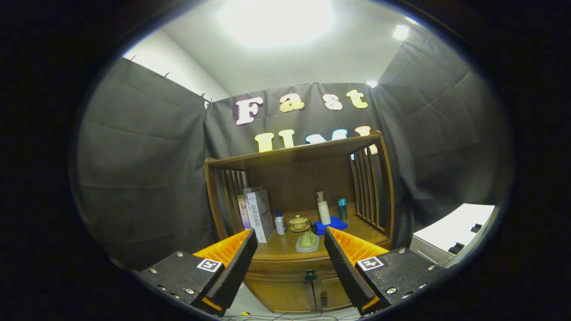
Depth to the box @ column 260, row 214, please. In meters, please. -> 0.517
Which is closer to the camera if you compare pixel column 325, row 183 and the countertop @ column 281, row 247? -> countertop @ column 281, row 247
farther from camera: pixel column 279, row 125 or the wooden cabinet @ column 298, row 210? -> pixel column 279, row 125
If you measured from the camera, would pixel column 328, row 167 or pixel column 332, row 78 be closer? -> pixel column 328, row 167
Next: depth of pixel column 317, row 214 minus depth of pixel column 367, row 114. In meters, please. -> -0.541
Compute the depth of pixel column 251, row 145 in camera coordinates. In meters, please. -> 1.162
